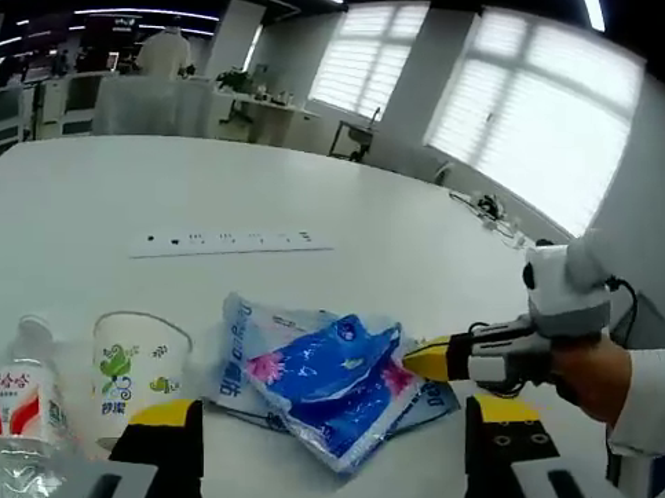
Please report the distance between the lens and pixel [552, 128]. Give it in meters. 1.674 meters
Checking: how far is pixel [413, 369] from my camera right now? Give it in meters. 0.235 meters
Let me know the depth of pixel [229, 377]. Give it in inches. 7.5 inches
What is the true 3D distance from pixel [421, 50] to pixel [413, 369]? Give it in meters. 3.387 meters
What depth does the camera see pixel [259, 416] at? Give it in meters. 0.179 meters
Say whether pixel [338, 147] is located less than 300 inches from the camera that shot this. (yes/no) Yes
